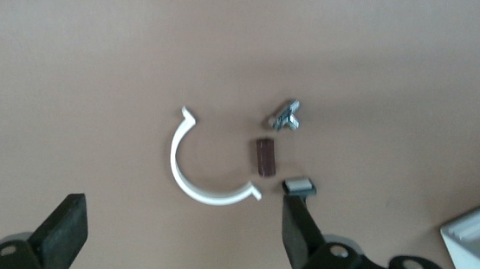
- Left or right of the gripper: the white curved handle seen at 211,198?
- Right
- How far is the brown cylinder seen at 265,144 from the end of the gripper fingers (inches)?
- 15.8 inches
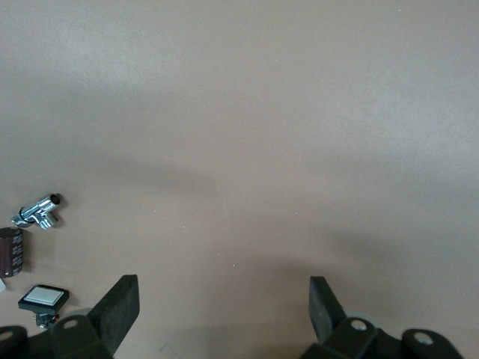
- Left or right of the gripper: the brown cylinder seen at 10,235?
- Left
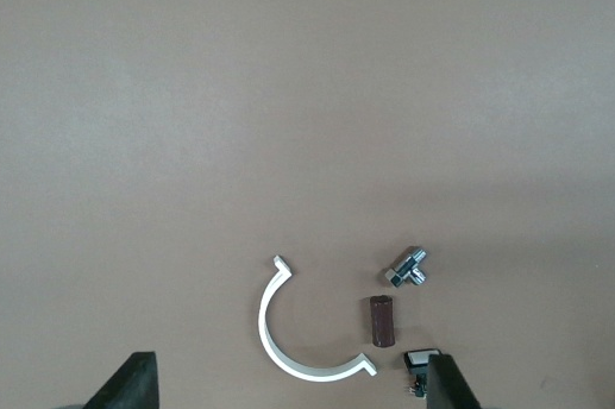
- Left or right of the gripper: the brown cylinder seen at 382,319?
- Right
